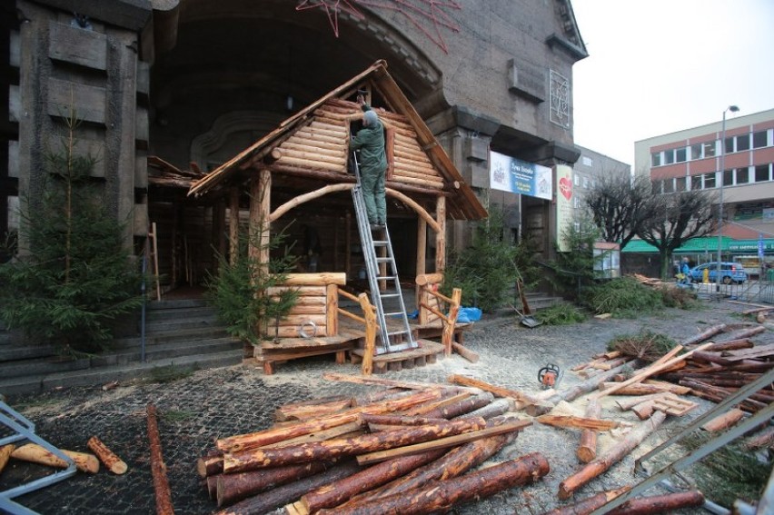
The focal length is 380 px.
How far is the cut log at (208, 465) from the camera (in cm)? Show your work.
Opposite edges: (210, 452), (210, 476)
True size ~ 19.1 cm
Size in the image = 476 - 452 = 24 px
Distance = focal length * true size / size in the image = 380 * 19.1 / 24 = 302.4 cm
